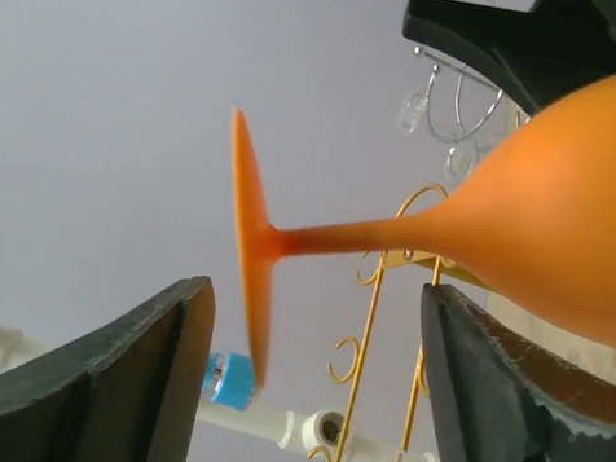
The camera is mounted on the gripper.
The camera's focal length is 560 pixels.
**From the camera's point of view, is point [452, 422] more than 9 inches away? Format: JSON**
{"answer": false}

**What distance is point [74, 206] from the camera at, in inches? Format: JSON**
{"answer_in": 27.8}

**How far does the camera sit from point [56, 430], in inches? Format: JSON**
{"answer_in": 3.0}

**How far is point [425, 460] from me, looking through this camera, in inches? Format: JSON**
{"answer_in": 21.1}

**Depth reading at point [44, 256], in inches? Format: JSON**
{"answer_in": 26.8}

**How far is point [511, 441] from me, looking through this camera, in inches? Format: JSON**
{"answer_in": 3.1}

**Estimate the distance between the camera and point [583, 70]. Report lengths in inches. Format: JSON**
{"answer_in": 7.5}

**Measure point [44, 256] to point [425, 460], straight line. Report lengths in inches. Format: JSON**
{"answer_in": 19.1}

